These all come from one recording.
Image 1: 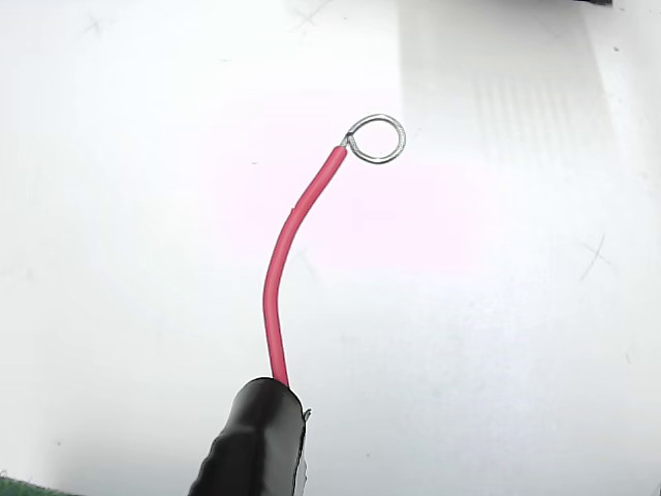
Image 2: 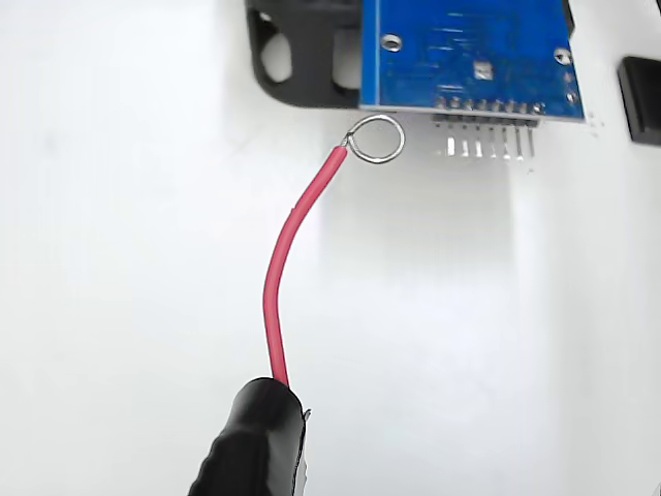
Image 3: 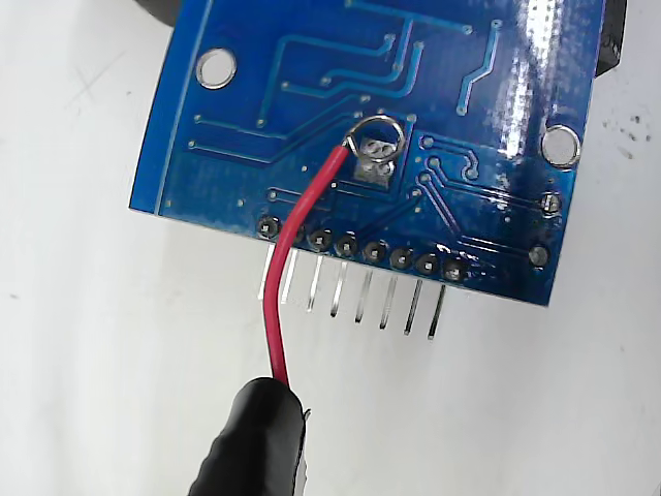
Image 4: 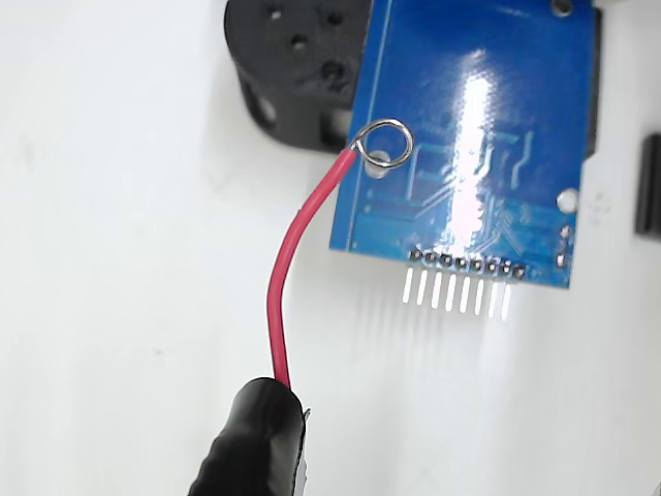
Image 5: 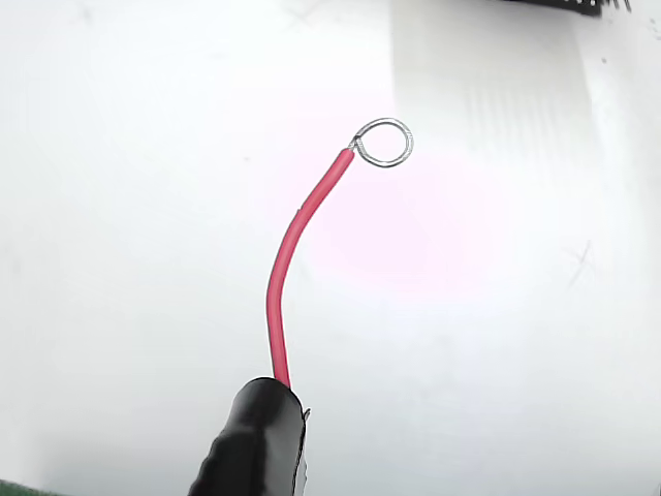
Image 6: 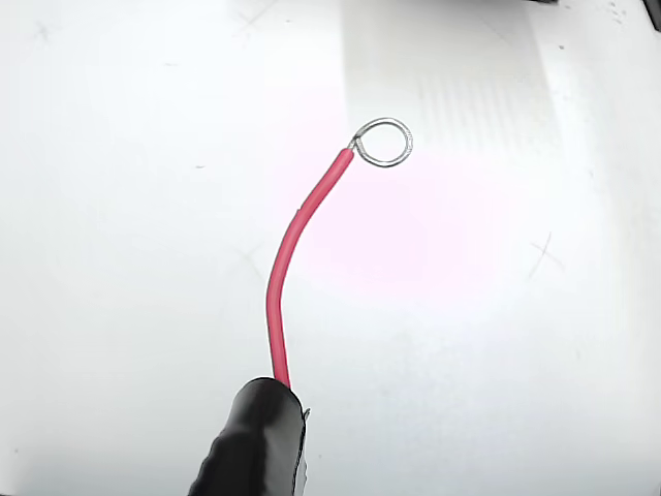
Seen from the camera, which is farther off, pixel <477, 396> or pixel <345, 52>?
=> pixel <345, 52>
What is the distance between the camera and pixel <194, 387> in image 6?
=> 22.8 centimetres
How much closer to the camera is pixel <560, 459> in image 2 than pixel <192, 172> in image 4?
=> 4.4 centimetres
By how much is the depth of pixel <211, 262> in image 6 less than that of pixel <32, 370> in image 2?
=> 4.1 centimetres
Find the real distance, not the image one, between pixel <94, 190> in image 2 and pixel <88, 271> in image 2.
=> 4.2 centimetres
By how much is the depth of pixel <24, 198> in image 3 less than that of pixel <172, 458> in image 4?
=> 7.7 centimetres
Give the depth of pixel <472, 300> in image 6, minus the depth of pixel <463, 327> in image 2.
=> -5.2 centimetres
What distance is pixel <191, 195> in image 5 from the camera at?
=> 25.9 centimetres
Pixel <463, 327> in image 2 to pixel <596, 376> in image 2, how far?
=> 6.4 centimetres
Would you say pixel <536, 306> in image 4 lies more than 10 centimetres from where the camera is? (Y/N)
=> Y
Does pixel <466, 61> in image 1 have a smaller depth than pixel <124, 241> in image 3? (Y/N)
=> N
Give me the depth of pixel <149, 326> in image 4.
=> 31.0 centimetres
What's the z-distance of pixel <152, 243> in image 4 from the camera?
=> 31.5 centimetres
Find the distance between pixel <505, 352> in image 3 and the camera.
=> 21.8 centimetres
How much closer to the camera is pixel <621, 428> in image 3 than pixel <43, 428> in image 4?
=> 8.7 centimetres
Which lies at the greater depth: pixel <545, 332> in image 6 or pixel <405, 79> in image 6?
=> pixel <405, 79> in image 6
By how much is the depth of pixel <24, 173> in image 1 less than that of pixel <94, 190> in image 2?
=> 4.7 centimetres
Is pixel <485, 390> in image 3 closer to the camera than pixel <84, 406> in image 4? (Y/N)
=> Y
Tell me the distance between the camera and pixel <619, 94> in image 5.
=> 29.2 centimetres
